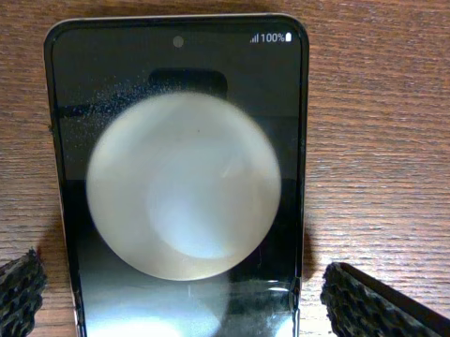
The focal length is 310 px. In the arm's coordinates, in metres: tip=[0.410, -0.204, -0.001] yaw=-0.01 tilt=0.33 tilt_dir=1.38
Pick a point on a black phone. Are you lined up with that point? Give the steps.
Black phone: at (124, 60)
Going straight down, the gripper lands at: (187, 276)
Gap right in the image ≈ -0.018 m
Gap up in the image ≈ 0.065 m
Image right, in the arm's axes = (cos(yaw), sin(yaw)) = (cos(-0.01), sin(-0.01)) = (1.000, -0.010)
Image up, in the arm's axes = (-sin(yaw), cos(yaw)) = (0.010, 1.000)
Move = gap right × image right + gap up × image up = -0.018 × (1.000, -0.010) + 0.065 × (0.010, 1.000) = (-0.017, 0.065) m
Goal = tip + move = (0.410, -0.204) + (-0.017, 0.065) = (0.393, -0.139) m
Length of the move = √((-0.017)² + 0.065²) = 0.067 m
Lined up (within 0.02 m)? 0.067 ≥ 0.02, so no
